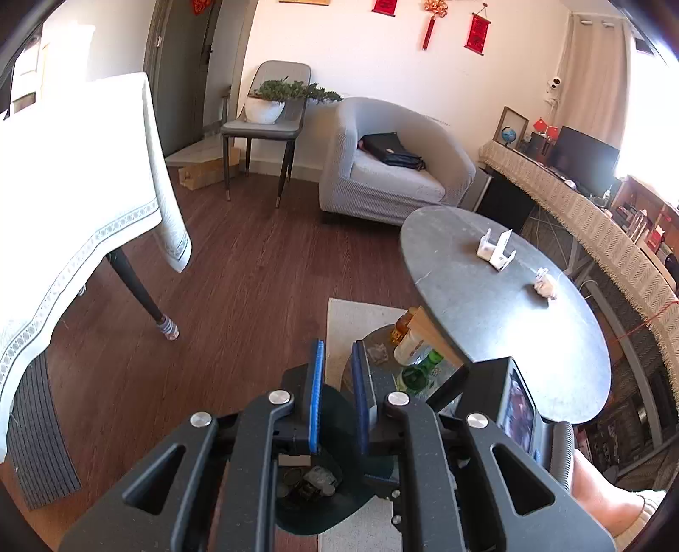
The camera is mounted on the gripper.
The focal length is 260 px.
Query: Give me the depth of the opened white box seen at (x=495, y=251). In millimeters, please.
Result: 360 millimeters
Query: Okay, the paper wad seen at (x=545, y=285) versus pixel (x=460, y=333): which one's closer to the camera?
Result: pixel (x=460, y=333)
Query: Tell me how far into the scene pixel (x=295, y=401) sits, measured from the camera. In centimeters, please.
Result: 7.9 centimeters
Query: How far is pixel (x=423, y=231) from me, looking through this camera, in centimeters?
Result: 39.4 centimeters
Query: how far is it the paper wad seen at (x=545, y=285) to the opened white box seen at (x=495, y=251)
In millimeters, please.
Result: 113 millimeters
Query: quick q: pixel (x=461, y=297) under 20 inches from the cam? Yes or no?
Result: yes
